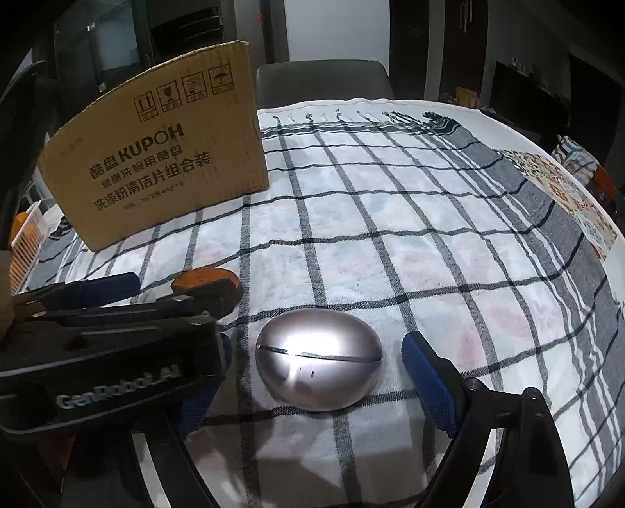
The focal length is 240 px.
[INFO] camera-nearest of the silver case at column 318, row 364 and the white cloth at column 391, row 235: the silver case
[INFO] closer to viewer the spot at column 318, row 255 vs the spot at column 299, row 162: the spot at column 318, row 255
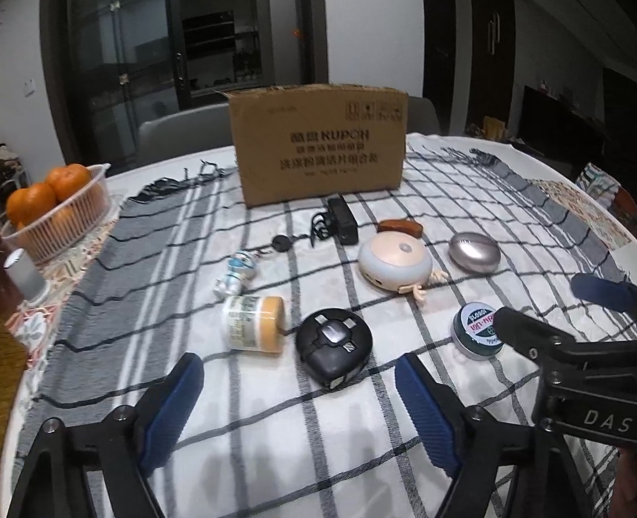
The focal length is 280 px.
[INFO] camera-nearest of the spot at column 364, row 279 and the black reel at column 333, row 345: the black reel at column 333, row 345
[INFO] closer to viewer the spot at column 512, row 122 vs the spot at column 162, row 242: the spot at column 162, row 242
